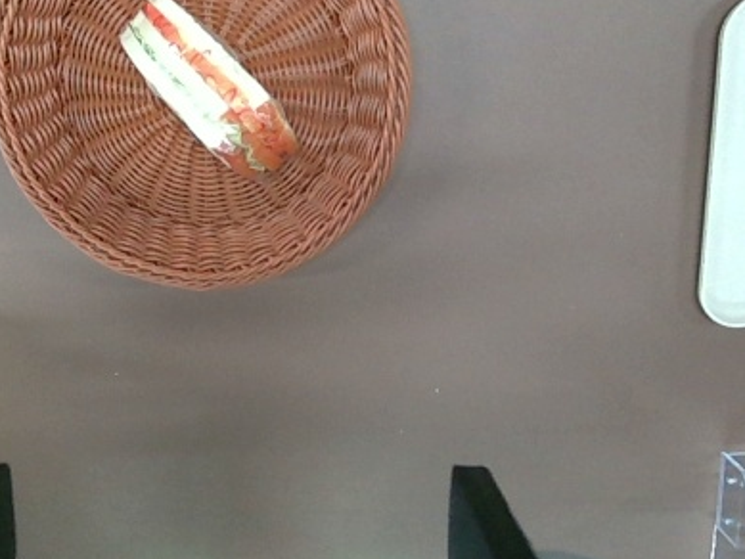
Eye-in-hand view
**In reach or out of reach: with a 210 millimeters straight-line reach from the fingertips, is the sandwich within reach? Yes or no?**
no

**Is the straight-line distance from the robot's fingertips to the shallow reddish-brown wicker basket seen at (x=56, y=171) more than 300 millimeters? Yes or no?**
yes

